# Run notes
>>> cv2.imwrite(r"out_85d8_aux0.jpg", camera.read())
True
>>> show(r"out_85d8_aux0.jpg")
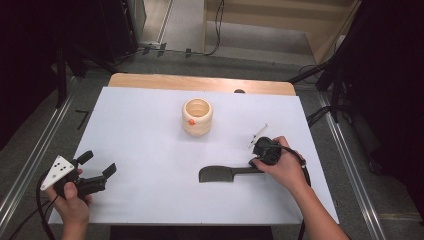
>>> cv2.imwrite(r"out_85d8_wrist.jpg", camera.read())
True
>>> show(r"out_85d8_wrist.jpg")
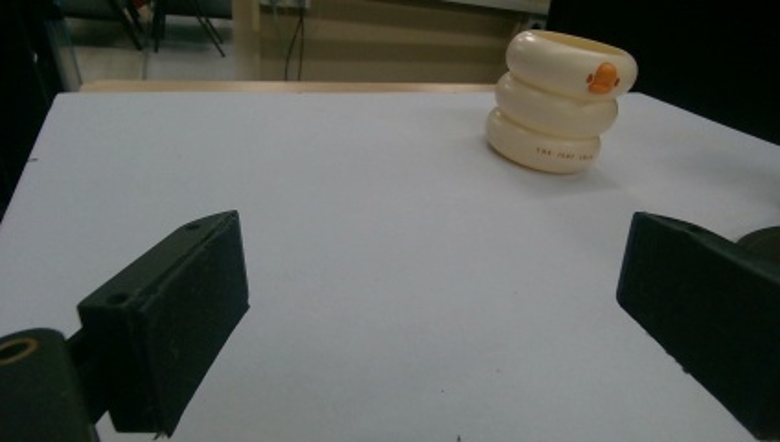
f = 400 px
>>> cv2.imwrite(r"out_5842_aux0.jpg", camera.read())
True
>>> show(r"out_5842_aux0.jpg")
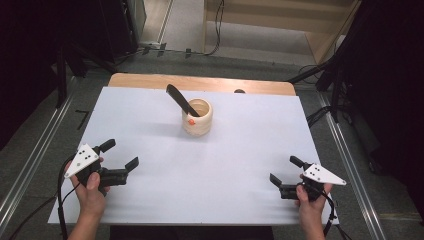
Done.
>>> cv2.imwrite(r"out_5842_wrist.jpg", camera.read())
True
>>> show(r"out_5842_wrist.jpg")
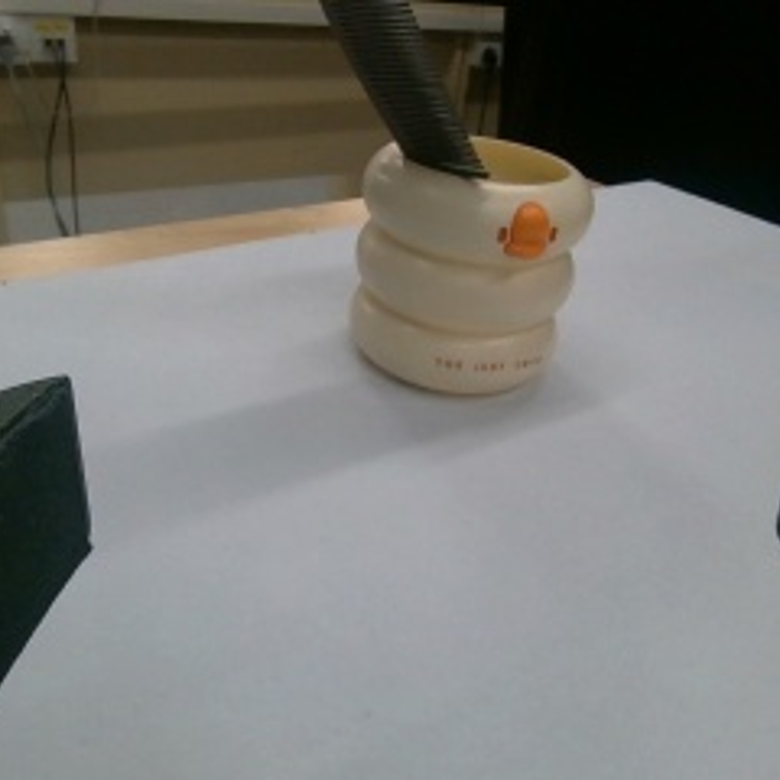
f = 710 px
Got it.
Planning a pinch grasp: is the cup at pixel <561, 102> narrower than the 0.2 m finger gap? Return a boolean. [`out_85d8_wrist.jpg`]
true

